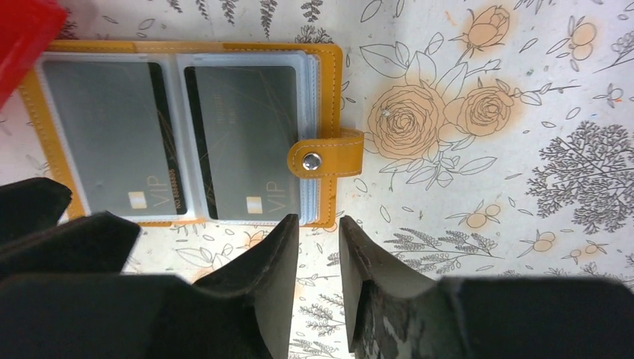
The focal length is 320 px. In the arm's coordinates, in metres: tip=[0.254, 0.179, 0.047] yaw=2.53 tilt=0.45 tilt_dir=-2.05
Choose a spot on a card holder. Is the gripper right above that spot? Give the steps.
Card holder: at (181, 126)
Where the gripper would land: (323, 188)
Offset right in the picture ≈ -0.072 m
Offset up in the picture ≈ 0.037 m
Picture right, in the arm's axes = (cos(yaw), sin(yaw)) = (cos(2.53), sin(2.53)) = (-0.819, 0.574)
Picture up, in the arm's axes = (-sin(yaw), cos(yaw)) = (-0.574, -0.819)
Move = offset right * picture right + offset up * picture up = -0.072 * (-0.819, 0.574) + 0.037 * (-0.574, -0.819) = (0.038, -0.072) m
Goal = tip + move = (0.254, 0.179) + (0.038, -0.072) = (0.292, 0.107) m
Length of the move = sqrt(0.038^2 + (-0.072)^2) = 0.081 m
Lined up (within 0.02 m)? 0.081 >= 0.02, so no
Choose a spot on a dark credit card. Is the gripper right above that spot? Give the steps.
Dark credit card: at (243, 96)
Where the gripper would land: (323, 188)
Offset right in the picture ≈ -0.038 m
Offset up in the picture ≈ 0.052 m
Picture right, in the arm's axes = (cos(yaw), sin(yaw)) = (cos(2.53), sin(2.53)) = (-0.819, 0.574)
Picture up, in the arm's axes = (-sin(yaw), cos(yaw)) = (-0.574, -0.819)
Move = offset right * picture right + offset up * picture up = -0.038 * (-0.819, 0.574) + 0.052 * (-0.574, -0.819) = (0.001, -0.064) m
Goal = tip + move = (0.254, 0.179) + (0.001, -0.064) = (0.255, 0.115) m
Length of the move = sqrt(0.001^2 + (-0.064)^2) = 0.064 m
Lined up (within 0.02 m)? 0.064 >= 0.02, so no
